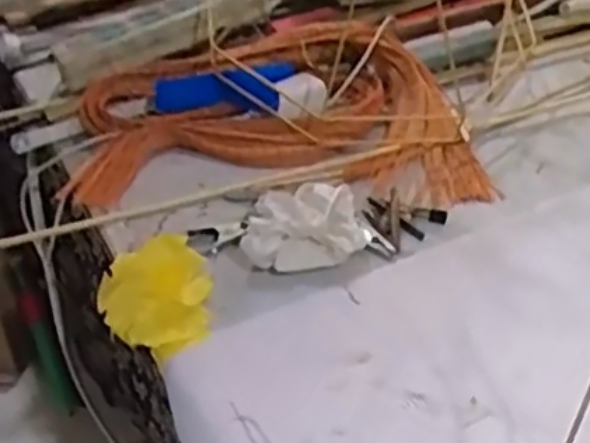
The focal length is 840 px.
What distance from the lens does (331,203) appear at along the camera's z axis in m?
0.667

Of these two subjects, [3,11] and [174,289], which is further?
[3,11]

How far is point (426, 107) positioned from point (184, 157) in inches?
9.50

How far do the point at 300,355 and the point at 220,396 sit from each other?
2.62 inches

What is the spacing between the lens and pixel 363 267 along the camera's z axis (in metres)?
0.664

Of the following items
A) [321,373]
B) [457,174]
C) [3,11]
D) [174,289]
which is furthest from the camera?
[3,11]

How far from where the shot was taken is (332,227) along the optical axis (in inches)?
26.14

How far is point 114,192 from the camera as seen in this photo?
0.785m

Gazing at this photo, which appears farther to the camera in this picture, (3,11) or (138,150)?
(3,11)

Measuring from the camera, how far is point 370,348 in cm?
58.4

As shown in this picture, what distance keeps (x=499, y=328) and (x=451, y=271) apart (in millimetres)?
66

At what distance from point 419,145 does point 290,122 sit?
125 millimetres

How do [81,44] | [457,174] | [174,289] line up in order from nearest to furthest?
[174,289]
[457,174]
[81,44]

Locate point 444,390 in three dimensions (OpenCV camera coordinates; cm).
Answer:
(10.1, 11.4, 56.0)

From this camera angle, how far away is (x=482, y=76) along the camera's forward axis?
0.929m

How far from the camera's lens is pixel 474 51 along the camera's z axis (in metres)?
0.939

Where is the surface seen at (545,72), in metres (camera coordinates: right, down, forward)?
(0.275, -0.164, 0.910)

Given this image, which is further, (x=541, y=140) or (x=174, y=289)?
(x=541, y=140)

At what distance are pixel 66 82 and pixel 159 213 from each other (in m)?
0.252

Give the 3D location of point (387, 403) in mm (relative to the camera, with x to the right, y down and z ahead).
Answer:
(61, 119, 549)

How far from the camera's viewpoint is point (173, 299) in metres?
0.643

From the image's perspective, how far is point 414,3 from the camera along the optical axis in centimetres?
100.8

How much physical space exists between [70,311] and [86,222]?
2.332ft
